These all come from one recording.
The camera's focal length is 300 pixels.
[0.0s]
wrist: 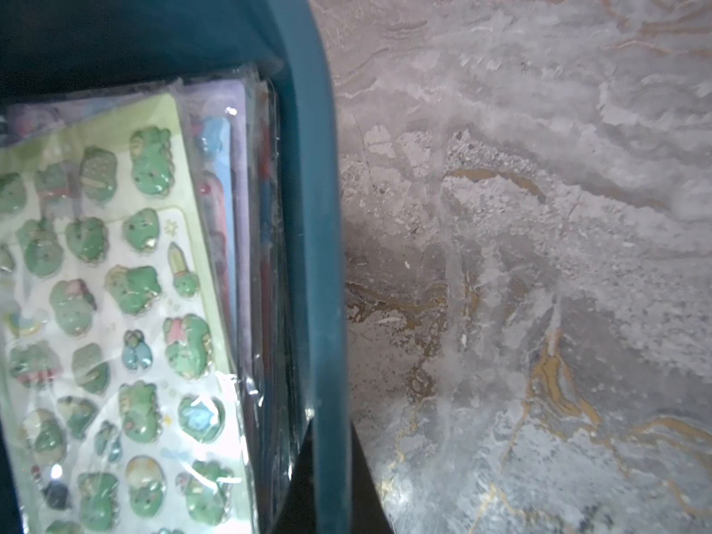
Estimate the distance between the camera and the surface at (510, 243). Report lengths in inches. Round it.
5 in
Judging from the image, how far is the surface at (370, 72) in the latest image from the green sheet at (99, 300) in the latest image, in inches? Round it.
6 in
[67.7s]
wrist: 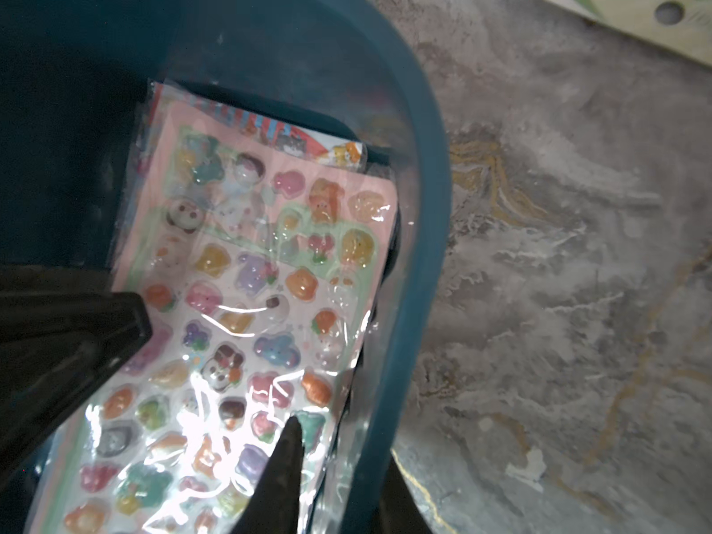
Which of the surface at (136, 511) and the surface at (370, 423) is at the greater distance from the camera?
the surface at (136, 511)
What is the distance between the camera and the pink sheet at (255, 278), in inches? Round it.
4 in
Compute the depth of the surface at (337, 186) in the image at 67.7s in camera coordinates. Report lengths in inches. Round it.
4 in
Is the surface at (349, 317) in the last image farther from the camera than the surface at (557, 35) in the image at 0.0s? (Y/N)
N
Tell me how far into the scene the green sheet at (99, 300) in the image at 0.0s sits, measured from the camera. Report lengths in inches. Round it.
3 in
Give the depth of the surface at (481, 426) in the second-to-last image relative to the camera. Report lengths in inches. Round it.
5 in
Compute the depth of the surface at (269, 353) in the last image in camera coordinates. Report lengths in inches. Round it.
4 in
